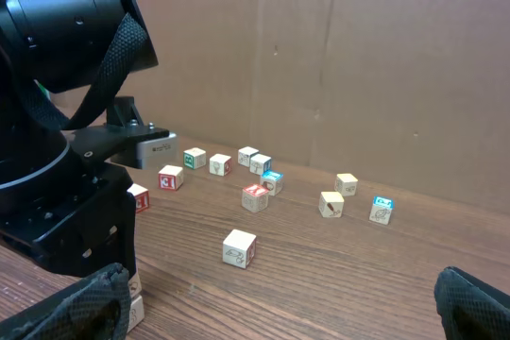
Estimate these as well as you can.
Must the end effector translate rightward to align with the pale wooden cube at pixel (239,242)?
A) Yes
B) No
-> B
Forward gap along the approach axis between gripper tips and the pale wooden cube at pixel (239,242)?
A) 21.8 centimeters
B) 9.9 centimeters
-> A
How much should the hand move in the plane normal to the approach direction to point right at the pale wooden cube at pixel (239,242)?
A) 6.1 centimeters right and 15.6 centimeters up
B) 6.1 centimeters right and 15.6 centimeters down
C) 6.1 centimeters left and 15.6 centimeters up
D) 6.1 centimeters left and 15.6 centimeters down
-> D
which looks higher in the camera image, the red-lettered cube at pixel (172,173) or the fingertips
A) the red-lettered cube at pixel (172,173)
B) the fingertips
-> A
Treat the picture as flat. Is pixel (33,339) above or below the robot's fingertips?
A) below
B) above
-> A
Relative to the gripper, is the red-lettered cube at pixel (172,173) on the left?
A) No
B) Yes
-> B
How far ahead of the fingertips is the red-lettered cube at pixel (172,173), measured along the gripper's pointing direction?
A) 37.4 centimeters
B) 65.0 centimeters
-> A
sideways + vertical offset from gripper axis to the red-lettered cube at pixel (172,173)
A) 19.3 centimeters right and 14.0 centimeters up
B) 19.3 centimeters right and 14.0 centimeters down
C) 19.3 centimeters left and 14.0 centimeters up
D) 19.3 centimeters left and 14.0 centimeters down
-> D
